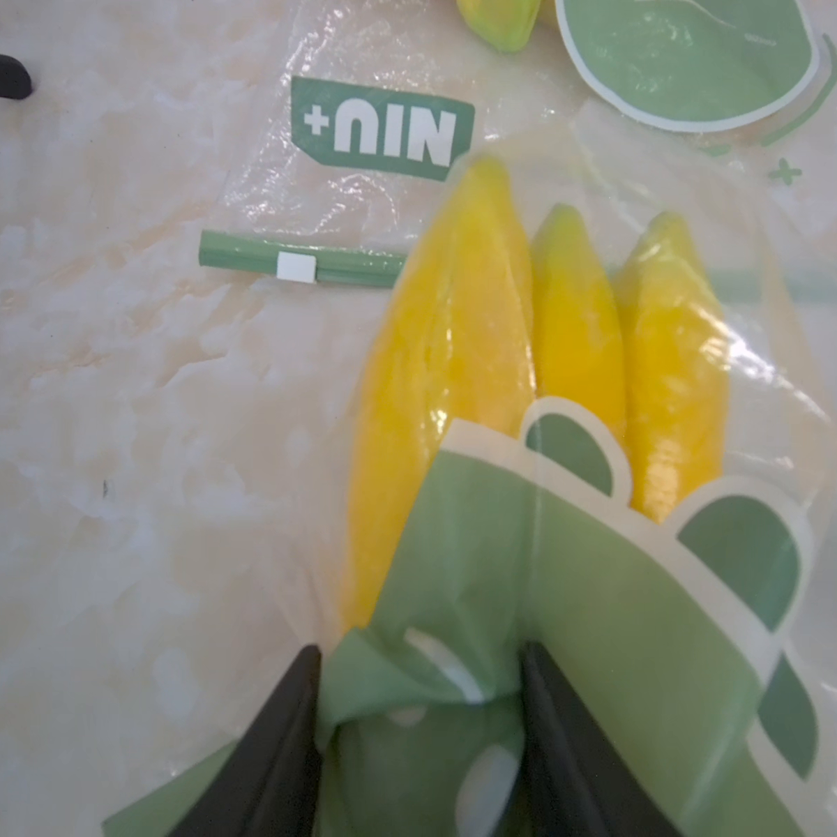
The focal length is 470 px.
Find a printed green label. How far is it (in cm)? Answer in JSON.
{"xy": [378, 129], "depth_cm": 16.6}
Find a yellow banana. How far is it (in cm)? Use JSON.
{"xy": [680, 405], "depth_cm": 9.8}
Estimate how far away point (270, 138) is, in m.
0.204
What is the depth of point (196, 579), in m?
0.160
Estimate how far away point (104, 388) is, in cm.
17.9
